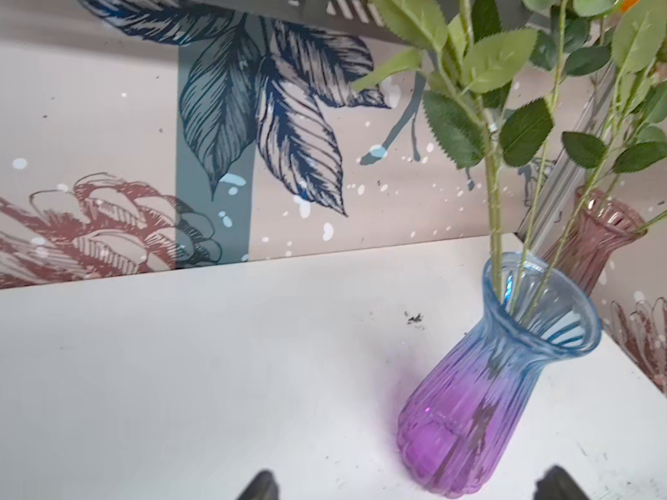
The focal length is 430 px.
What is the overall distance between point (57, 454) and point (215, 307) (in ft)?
0.618

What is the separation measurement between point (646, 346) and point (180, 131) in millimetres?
760

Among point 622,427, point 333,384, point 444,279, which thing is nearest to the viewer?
point 333,384

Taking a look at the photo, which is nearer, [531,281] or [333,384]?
[531,281]

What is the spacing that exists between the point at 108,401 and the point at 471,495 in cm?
35.4

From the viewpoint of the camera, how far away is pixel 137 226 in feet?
1.747

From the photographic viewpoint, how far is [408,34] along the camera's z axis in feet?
0.796

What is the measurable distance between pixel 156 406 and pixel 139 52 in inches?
11.99

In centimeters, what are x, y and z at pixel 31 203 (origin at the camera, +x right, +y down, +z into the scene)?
(-28.6, -4.3, 47.6)

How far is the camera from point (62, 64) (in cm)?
41.5

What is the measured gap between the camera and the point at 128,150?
479mm

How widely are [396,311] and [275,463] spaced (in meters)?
0.248

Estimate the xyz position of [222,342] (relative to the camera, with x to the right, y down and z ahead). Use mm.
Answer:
(-115, 93, 501)

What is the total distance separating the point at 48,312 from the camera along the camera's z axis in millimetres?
487

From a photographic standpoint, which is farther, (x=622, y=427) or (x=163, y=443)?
(x=622, y=427)

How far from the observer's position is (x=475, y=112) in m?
0.251

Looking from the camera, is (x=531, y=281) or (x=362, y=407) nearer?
(x=531, y=281)

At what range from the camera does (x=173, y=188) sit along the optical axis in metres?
0.523

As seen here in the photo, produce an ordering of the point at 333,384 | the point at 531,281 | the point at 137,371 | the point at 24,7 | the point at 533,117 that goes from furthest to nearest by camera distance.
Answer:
1. the point at 333,384
2. the point at 137,371
3. the point at 24,7
4. the point at 531,281
5. the point at 533,117

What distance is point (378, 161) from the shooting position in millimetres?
610

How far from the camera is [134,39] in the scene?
422 mm

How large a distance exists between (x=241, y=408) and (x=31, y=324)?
0.214 m

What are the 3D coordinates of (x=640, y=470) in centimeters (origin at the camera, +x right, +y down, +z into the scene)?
(37.9, 25.5, 47.9)
